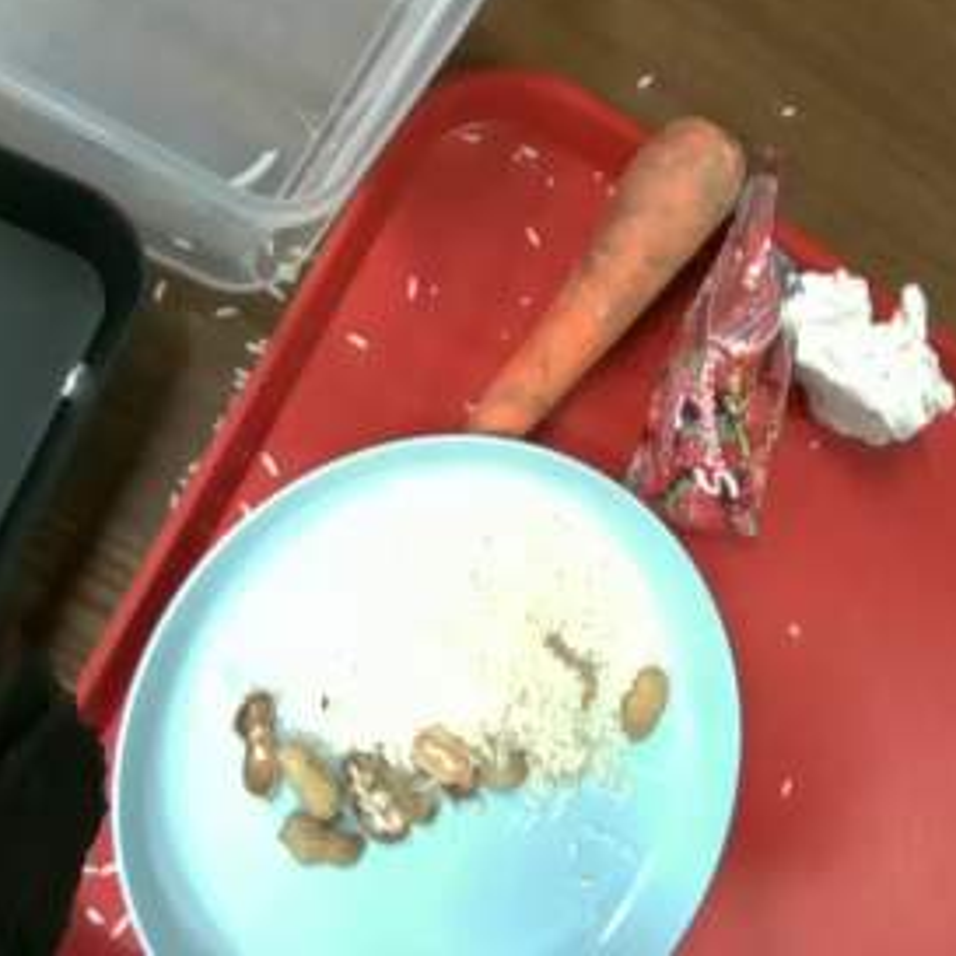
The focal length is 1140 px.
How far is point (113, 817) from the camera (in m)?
0.29
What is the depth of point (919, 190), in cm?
46.2
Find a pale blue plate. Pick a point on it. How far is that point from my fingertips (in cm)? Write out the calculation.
Where the fingertips would meet: pixel (628, 731), depth ≈ 9.5 cm
Pale blue plate: pixel (516, 880), depth ≈ 34.4 cm
Ahead = object depth − fingertip depth = 34.4 − 9.5 = 24.9 cm
Right of the fingertips ≈ -3.7 cm
Down from the fingertips ≈ 13.4 cm
Total distance = √(ahead² + right² + down²) = √(24.9² + (-3.7)² + 13.4²) = 28.5 cm
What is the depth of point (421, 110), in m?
0.36
